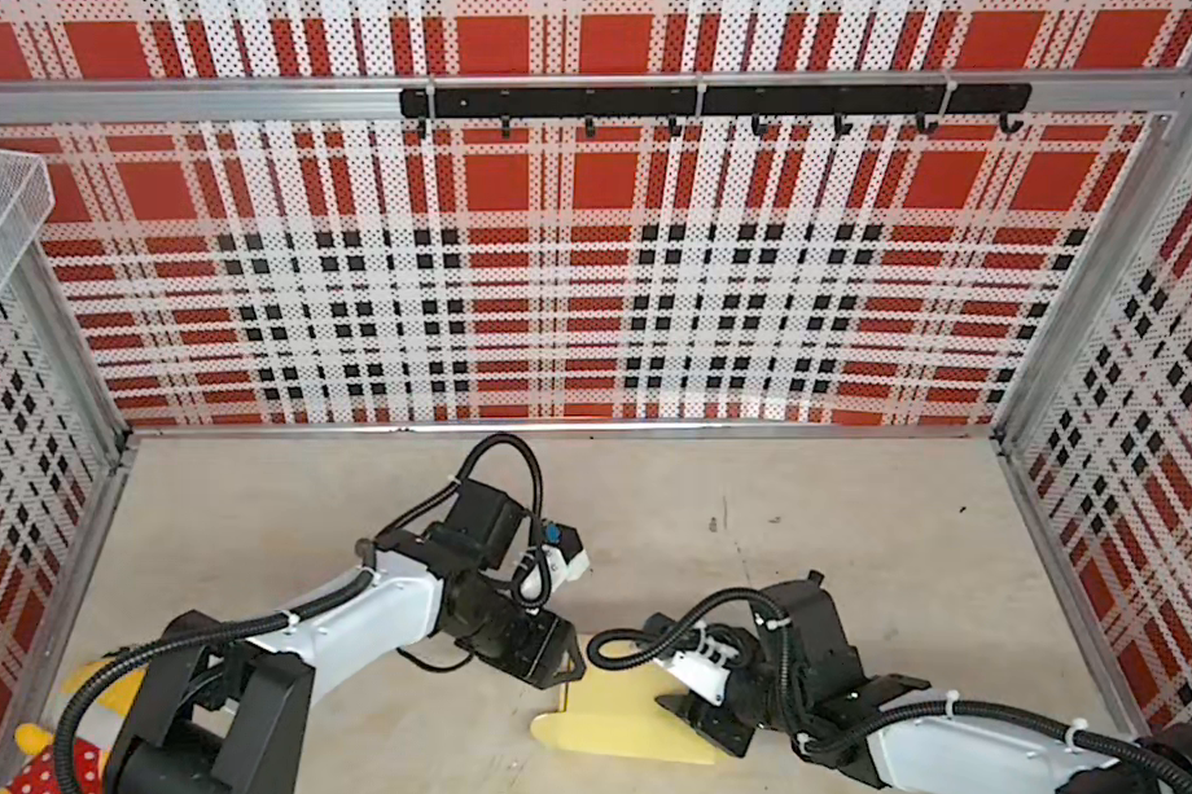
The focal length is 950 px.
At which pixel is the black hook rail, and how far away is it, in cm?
(421, 108), 89.5 cm
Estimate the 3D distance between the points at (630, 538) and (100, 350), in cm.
69.0
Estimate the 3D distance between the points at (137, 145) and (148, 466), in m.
0.406
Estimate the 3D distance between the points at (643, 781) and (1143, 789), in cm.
48.5
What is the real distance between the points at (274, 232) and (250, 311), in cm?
12.2
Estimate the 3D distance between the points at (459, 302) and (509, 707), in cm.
48.9
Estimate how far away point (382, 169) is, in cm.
99.5
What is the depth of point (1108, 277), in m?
1.048
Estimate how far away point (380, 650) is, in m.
0.661
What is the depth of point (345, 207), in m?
1.035
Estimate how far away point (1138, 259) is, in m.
1.025
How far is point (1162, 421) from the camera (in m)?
0.989
